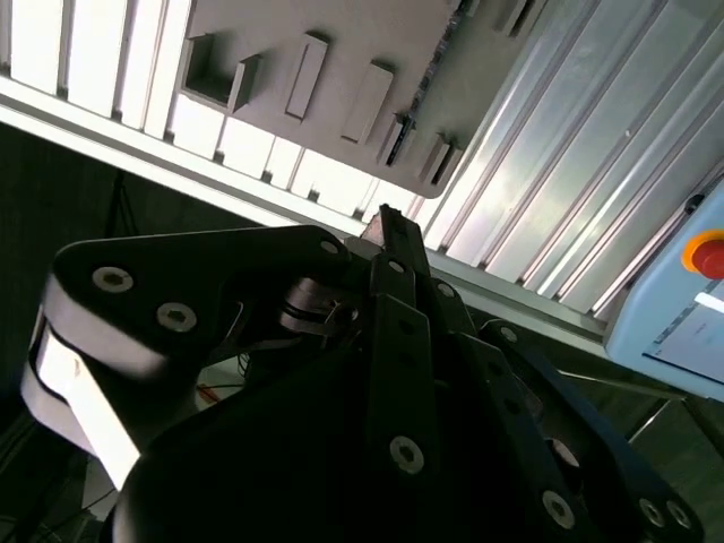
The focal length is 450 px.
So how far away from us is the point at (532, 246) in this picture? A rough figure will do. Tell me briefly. It's 38 centimetres away.
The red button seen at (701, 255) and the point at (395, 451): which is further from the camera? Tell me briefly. It would be the red button seen at (701, 255).
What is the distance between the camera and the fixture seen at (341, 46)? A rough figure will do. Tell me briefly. It's about 30 centimetres away.
